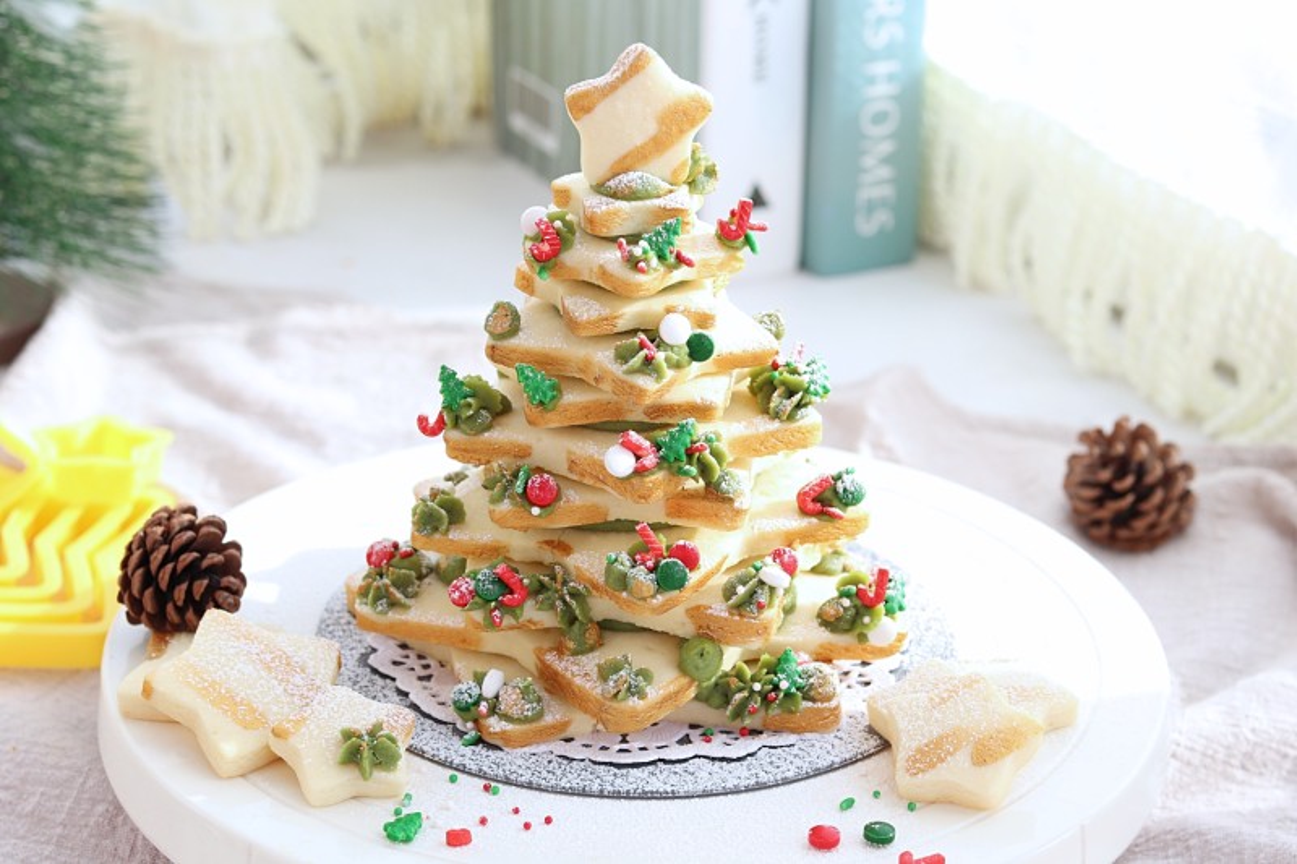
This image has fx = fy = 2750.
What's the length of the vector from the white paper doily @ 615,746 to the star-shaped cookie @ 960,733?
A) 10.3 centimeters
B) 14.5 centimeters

A) 10.3 centimeters

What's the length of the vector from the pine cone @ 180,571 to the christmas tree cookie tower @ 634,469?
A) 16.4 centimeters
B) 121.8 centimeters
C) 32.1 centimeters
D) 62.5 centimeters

A) 16.4 centimeters

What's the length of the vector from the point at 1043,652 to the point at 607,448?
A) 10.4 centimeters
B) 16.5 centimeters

B) 16.5 centimeters

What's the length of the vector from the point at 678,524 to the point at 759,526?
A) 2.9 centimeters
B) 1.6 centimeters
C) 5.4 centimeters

A) 2.9 centimeters

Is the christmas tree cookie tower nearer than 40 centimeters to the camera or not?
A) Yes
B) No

B) No

